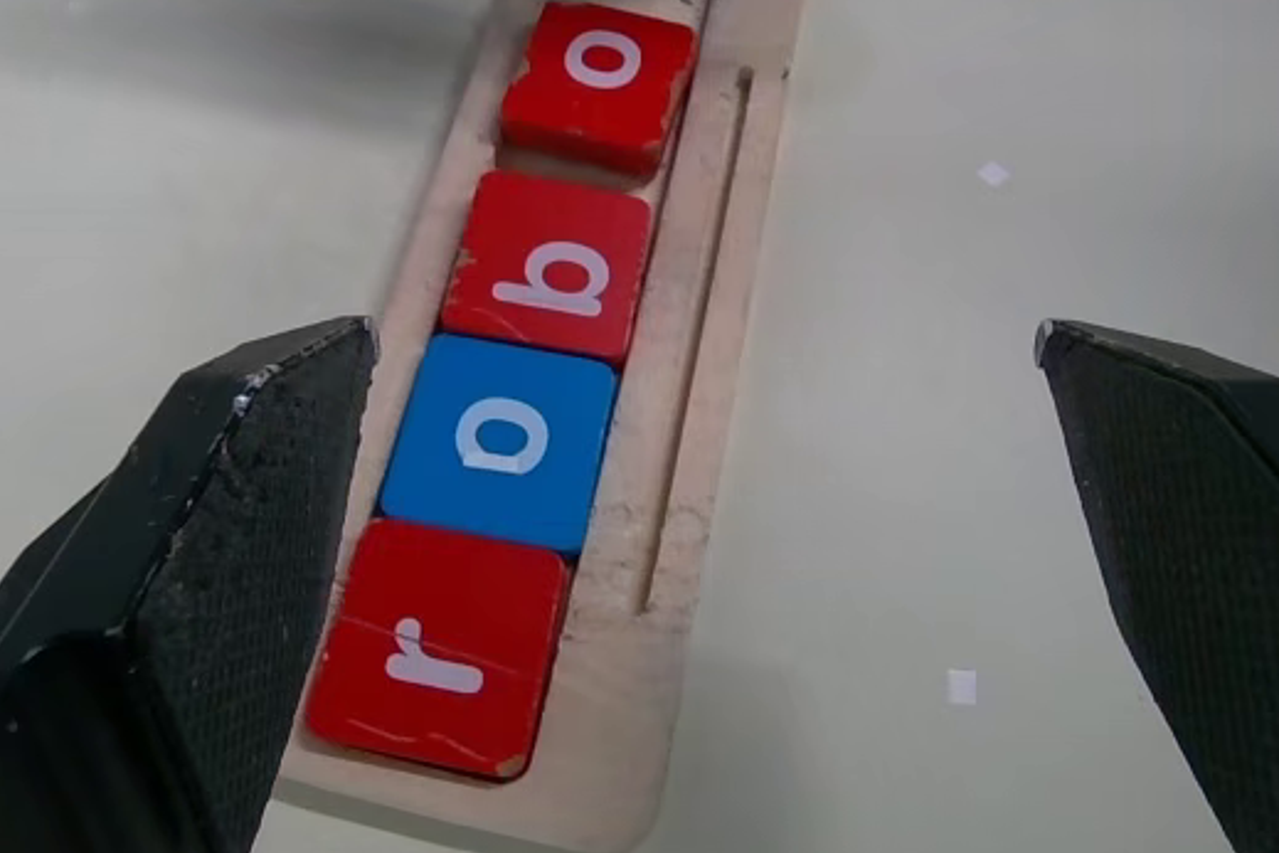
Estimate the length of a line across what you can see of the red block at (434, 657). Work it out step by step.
True size: about 3.0 cm
Opposite edges: (412, 761), (462, 535)
Apparent size = sqrt((462 - 412)^2 + (761 - 535)^2) = 231 px
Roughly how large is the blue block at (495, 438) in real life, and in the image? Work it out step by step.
True size: about 3.1 cm
Opposite edges: (402, 419), (599, 461)
Apparent size = sqrt((599 - 402)^2 + (461 - 419)^2) = 201 px
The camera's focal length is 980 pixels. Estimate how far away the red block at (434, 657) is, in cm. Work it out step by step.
Depth = focal length * true size / apparent size = 980 * 3.0 / 231 = 12.7 cm
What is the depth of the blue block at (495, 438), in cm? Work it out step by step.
Depth = focal length * true size / apparent size = 980 * 3.1 / 201 = 15.1 cm
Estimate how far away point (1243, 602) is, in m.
0.070
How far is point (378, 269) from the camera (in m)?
0.173
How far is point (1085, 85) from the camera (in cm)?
19.7
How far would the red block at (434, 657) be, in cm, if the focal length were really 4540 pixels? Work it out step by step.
Depth = focal length * true size / apparent size = 4540 * 3.0 / 231 = 59.0 cm
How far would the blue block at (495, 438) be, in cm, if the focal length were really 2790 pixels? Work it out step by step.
Depth = focal length * true size / apparent size = 2790 * 3.1 / 201 = 43.0 cm
